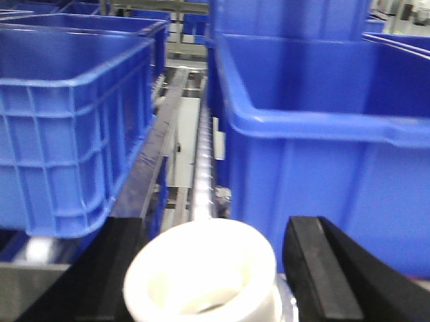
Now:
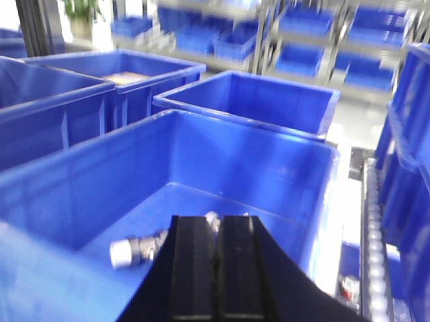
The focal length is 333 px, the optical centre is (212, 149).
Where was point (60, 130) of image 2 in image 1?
out of view
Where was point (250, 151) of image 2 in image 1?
[80, 60]
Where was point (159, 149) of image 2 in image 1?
out of view
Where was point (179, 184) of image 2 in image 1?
hidden
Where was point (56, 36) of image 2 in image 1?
out of view
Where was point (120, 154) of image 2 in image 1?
out of view
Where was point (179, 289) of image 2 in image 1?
on the gripper
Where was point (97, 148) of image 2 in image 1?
out of view
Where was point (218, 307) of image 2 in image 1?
on the gripper
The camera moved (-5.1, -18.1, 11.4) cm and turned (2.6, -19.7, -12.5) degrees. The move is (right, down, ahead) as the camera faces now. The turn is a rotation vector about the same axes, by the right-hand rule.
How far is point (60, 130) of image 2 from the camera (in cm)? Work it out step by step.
In image 1: out of view, so can't triangulate
Depth ≈ 58.7 cm
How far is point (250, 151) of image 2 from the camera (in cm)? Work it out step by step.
In image 1: (80, 60)
Lens distortion: small
With the camera's turn undone = (80, 60) rotated by (-2.6, 19.7, 12.5) degrees = (219, 68)
Disparity in y = 68 - 151 = -83 px
Pixels from centre = 68 - 149 = -81 px
Depth = (focal length · move down - pixels from centre · move ahead) / disparity = (333 · (-18.1) - (-81) · 11.4) / (-83) = (-6027.3 - (-923.4)) / (-83) = -5103.9 / (-83) = 61.5 cm
